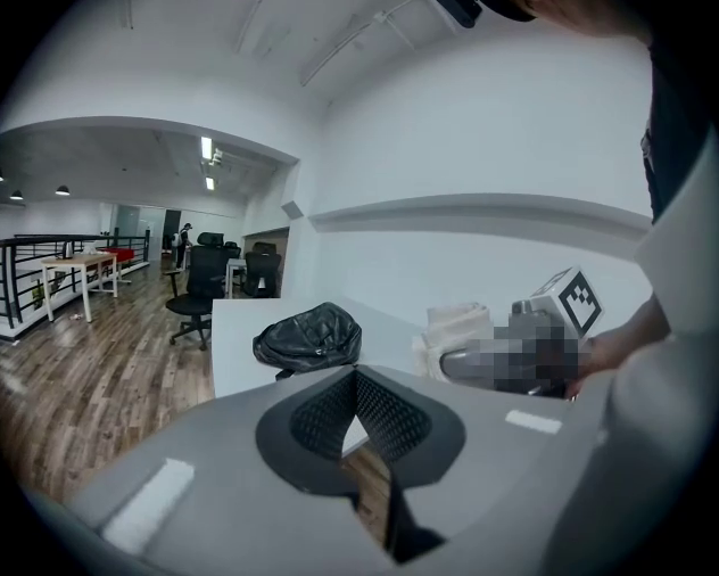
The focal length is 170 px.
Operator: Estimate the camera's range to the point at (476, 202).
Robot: The range from the camera to the point at (476, 202) is 0.731 m.
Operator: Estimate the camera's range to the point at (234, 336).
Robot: The range from the camera to the point at (234, 336) is 0.526 m.
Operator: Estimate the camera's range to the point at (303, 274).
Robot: The range from the camera to the point at (303, 274) is 1.866 m.
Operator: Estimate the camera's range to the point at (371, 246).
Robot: The range from the camera to the point at (371, 246) is 1.313 m.
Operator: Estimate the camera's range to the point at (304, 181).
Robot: The range from the camera to the point at (304, 181) is 1.651 m.
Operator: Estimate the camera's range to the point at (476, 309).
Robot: The range from the camera to the point at (476, 309) is 0.167 m.
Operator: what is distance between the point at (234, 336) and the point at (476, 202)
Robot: Taking depth into account, the point at (234, 336) and the point at (476, 202) are 1.232 m apart.
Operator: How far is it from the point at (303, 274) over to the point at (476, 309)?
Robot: The straight-line distance between the point at (303, 274) and the point at (476, 309) is 1.869 m.
